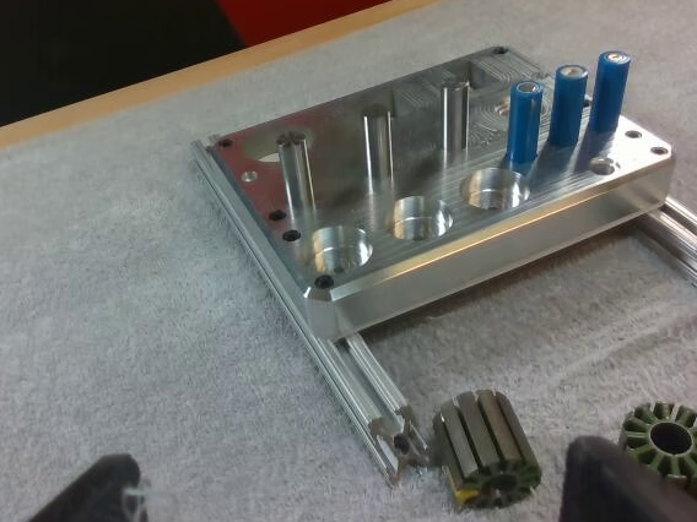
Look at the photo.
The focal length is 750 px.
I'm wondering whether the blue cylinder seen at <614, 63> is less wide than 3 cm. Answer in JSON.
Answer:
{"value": true}
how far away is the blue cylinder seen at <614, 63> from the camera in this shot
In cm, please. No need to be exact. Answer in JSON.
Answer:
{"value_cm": 44}
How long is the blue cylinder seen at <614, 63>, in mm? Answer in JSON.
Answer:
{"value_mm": 50}
